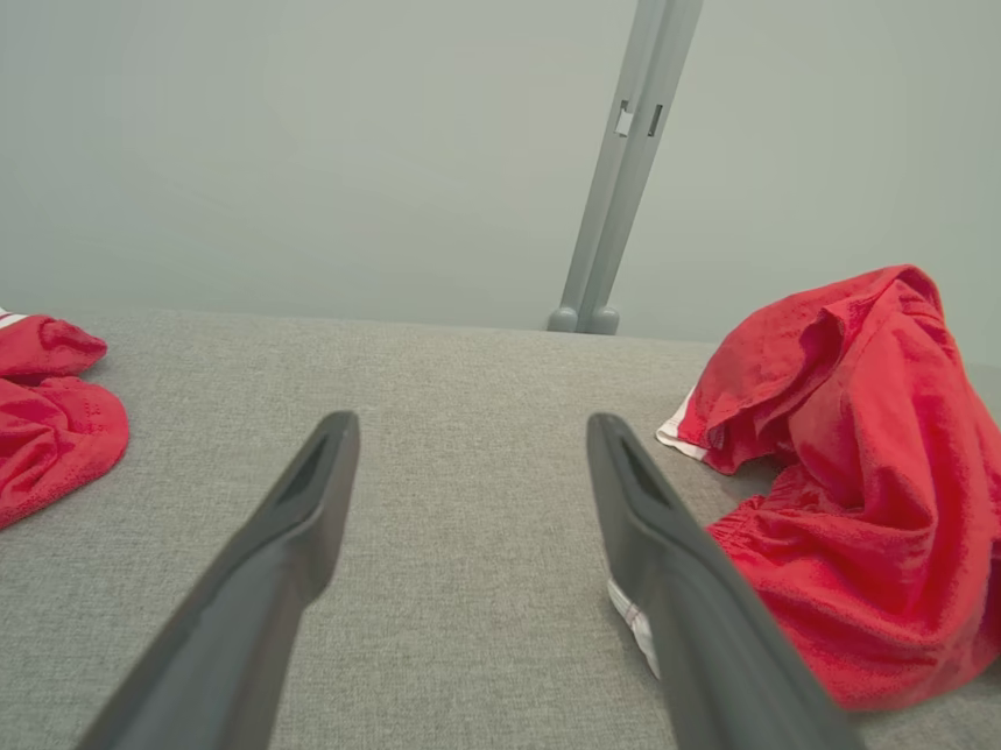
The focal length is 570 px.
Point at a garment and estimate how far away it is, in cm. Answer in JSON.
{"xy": [875, 500], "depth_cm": 20.4}
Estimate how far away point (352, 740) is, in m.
0.183
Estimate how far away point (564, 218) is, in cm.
67.3
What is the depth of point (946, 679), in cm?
20.6
